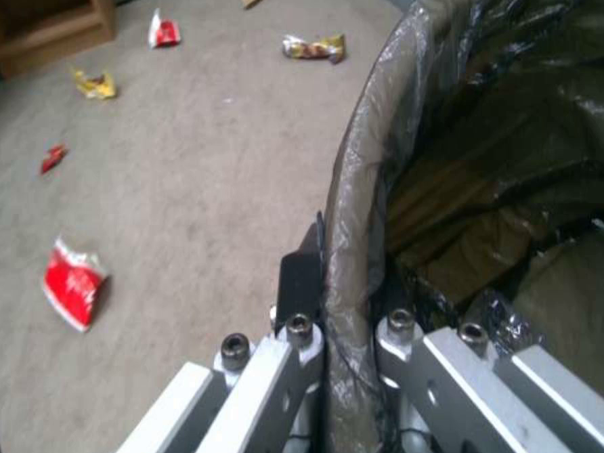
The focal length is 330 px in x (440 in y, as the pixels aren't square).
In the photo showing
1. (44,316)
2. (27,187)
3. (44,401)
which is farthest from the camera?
(27,187)

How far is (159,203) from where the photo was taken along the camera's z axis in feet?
2.39

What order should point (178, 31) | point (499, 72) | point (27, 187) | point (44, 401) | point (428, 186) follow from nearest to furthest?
point (499, 72) → point (428, 186) → point (44, 401) → point (27, 187) → point (178, 31)

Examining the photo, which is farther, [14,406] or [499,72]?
[14,406]

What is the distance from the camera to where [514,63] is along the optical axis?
0.545 ft

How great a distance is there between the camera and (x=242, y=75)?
3.236 feet

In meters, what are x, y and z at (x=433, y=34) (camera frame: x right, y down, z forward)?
(0.051, -0.056, 0.130)

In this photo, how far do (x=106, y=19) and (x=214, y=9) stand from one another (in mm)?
402

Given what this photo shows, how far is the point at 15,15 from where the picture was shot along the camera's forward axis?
1337 millimetres

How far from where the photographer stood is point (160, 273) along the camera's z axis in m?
0.61

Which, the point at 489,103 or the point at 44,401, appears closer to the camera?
the point at 489,103

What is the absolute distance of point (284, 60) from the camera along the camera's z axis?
100.1cm

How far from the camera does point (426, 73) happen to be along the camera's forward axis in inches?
5.19

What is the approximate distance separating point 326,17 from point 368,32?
179mm

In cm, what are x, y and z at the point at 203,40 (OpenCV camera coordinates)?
(-34.0, -48.2, 116.1)

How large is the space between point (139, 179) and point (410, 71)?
78.4 cm

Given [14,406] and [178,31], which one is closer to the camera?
[14,406]

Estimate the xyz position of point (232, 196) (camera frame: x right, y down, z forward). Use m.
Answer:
(-0.145, -0.046, 0.706)

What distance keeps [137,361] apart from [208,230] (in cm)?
21.9

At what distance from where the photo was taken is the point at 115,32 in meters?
1.31

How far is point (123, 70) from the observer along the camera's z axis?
112.6cm

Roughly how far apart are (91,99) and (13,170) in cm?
26.5

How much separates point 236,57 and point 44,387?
0.82m
